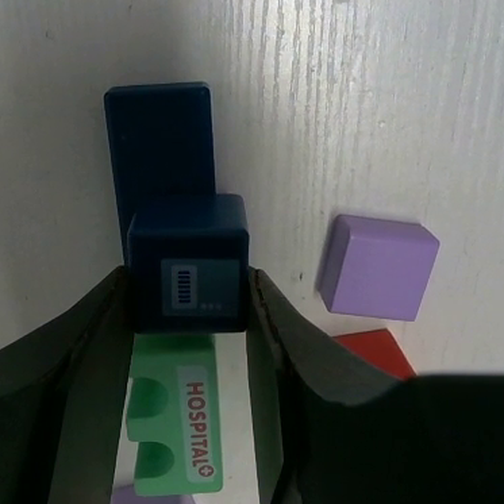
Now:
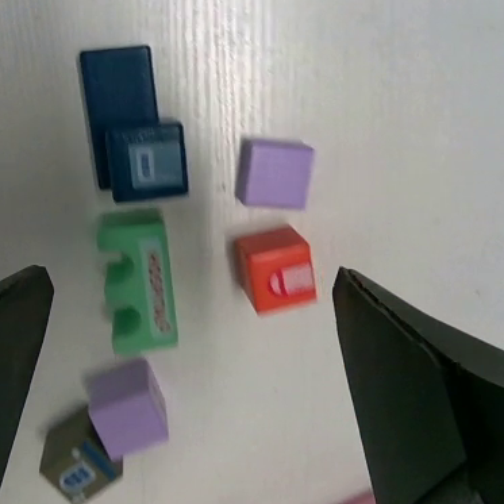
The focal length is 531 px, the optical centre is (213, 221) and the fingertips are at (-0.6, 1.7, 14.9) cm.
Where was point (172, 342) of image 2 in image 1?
[215, 487]
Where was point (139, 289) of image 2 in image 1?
[174, 426]
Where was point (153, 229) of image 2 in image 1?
[198, 354]
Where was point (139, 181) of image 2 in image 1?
[173, 309]
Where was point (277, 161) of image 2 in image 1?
[382, 256]
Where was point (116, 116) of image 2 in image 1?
[153, 187]
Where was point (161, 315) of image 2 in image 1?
[202, 456]
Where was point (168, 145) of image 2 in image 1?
[221, 261]
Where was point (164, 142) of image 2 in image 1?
[216, 256]
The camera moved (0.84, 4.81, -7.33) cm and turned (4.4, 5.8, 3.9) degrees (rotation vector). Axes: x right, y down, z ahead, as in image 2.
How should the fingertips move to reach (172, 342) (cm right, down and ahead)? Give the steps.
Same point in image 1: (215, 487)
Lens distortion: small
Corrected for the turn = (215, 487) rotated by (-4.4, -5.8, -3.9) degrees = (180, 542)
Disparity in y = 542 - 342 = 200 px
Pixels from centre = 542 - 221 = 321 px
Depth = (focal length × move down - pixels from centre × move ahead) / disparity = (531 × 4.81 - 321 × (-7.33)) / 200 = (2554.11 - (-2352.93)) / 200 = 4907.04 / 200 = 24.5 cm
Right of the camera = (x - centre x) × depth / focal length = (172 - 213) × 24.5 / 531 = -1.9 cm
Down from the camera = (y - centre y) × depth / focal length = (342 - 221) × 24.5 / 531 = 5.6 cm
From the fingertips = (right, down, depth) - fingertips = (-1.9, 5.6, 24.5) - (-0.6, 1.7, 14.9) = (-1.3, 3.9, 9.6) cm
Would the fingertips close on that exact spot? no
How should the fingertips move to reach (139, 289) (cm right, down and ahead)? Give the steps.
Same point in image 1: (174, 426)
Lens distortion: small
Corrected for the turn = (174, 426) rotated by (-4.4, -5.8, -3.9) degrees = (133, 481)
Disparity in y = 481 - 289 = 192 px
Pixels from centre = 481 - 221 = 260 px
Depth = (focal length × move down - pixels from centre × move ahead) / disparity = (531 × 4.81 - 260 × (-7.33)) / 192 = (2554.11 - (-1905.8)) / 192 = 4459.91 / 192 = 23.2 cm
Right of the camera = (x - centre x) × depth / focal length = (139 - 213) × 23.2 / 531 = -3.2 cm
Down from the camera = (y - centre y) × depth / focal length = (289 - 221) × 23.2 / 531 = 3.0 cm
From the fingertips = (right, down, depth) - fingertips = (-3.2, 3.0, 23.2) - (-0.6, 1.7, 14.9) = (-2.6, 1.3, 8.3) cm
Would the fingertips close on that exact spot? no
